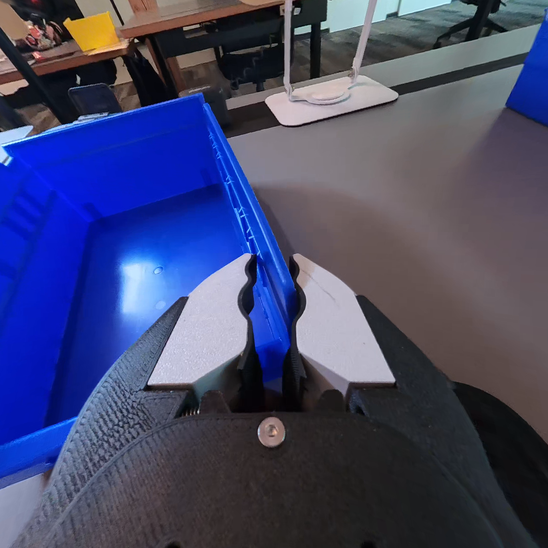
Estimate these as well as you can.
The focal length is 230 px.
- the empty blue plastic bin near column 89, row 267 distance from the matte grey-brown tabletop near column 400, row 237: 341 mm
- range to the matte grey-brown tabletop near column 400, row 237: 234 mm
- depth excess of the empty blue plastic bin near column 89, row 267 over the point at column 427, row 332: 83 mm
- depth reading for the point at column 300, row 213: 275 mm
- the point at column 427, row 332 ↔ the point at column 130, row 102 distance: 3650 mm
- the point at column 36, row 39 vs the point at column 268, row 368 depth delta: 1184 mm
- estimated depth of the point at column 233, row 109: 489 mm
